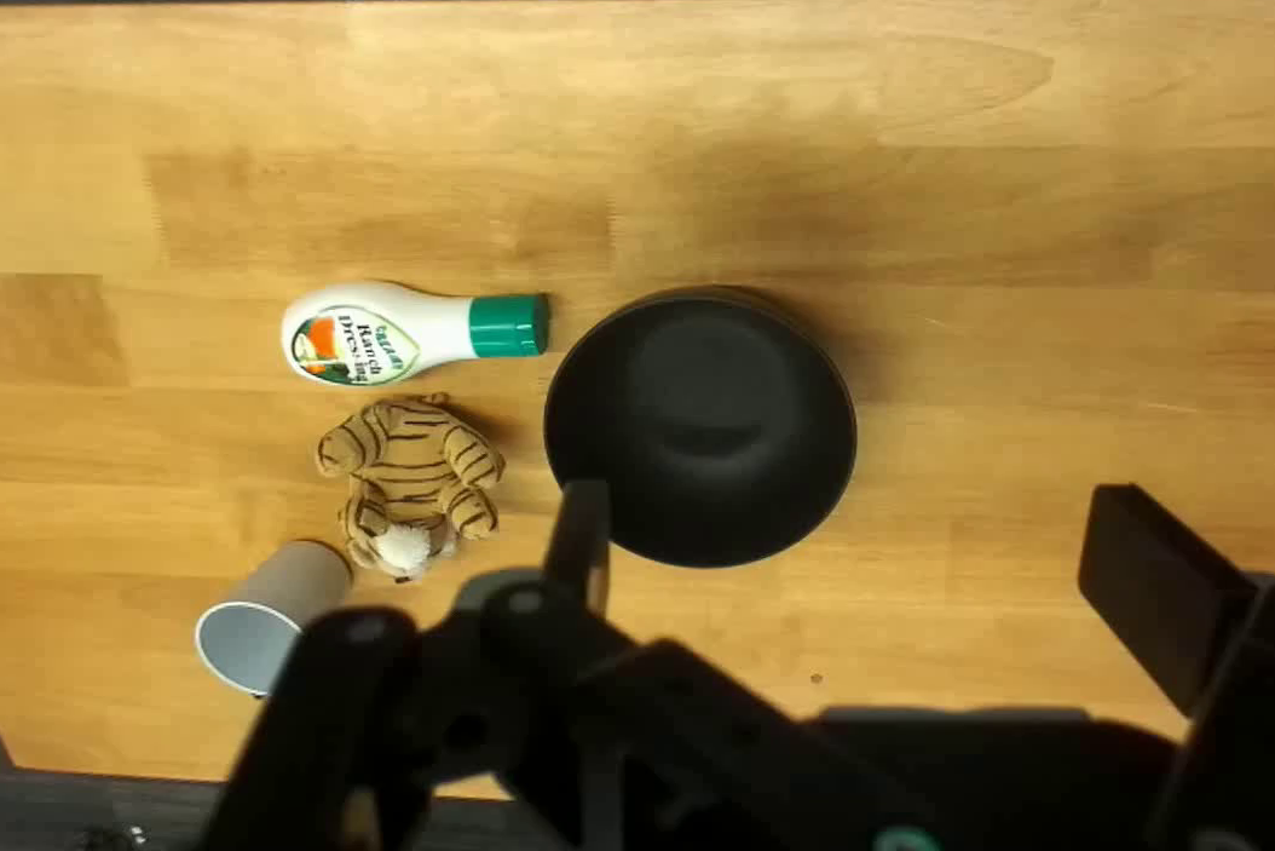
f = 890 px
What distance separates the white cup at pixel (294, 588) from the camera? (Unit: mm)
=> 575 millimeters
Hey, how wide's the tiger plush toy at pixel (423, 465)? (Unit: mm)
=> 92 millimeters
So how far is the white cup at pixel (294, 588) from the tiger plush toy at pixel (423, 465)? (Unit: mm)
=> 137 millimeters
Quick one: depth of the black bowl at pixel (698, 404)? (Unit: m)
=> 0.537 meters
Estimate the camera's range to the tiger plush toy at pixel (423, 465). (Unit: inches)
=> 20.7 inches
